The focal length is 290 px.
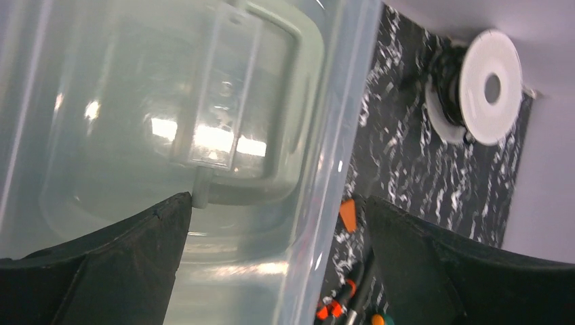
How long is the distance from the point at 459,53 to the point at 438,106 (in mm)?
102

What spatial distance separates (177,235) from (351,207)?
369mm

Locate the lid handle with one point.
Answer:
(234,101)

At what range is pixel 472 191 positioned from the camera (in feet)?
2.100

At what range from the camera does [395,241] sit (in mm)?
110

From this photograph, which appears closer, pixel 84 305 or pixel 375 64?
pixel 84 305

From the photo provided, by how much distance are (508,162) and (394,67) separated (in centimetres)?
44.4

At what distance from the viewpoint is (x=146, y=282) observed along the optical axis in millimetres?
100

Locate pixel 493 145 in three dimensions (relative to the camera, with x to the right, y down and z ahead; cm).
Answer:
(48.5, -4.5, 66.4)

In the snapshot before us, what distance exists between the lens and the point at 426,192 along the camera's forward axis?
1.857 ft

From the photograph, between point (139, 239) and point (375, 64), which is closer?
point (139, 239)

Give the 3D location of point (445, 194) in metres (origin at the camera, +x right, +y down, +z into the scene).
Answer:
(0.334, 0.060, 0.595)

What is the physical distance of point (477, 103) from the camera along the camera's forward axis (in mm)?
505

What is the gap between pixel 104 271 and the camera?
7.6 cm

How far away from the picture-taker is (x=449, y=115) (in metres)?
0.542

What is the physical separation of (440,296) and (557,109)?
0.926 metres

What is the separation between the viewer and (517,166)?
2.371 feet

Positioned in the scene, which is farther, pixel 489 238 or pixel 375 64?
pixel 489 238
